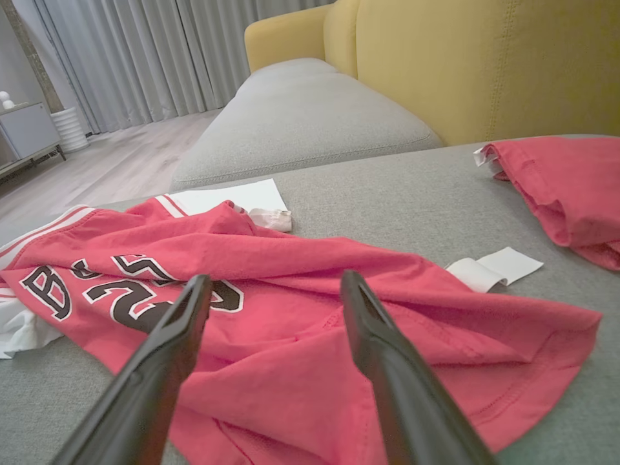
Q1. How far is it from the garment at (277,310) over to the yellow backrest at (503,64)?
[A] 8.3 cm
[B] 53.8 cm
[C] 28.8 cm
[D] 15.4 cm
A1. [B]

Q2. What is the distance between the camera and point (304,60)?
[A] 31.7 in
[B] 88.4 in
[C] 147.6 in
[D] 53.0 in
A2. [B]

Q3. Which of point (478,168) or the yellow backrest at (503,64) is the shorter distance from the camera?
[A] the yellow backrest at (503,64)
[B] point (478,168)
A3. [B]

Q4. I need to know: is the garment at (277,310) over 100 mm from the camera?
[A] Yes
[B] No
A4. [A]

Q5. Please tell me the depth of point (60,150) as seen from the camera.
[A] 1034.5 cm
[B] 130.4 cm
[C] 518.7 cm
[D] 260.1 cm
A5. [D]

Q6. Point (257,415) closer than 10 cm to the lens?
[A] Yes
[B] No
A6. [B]

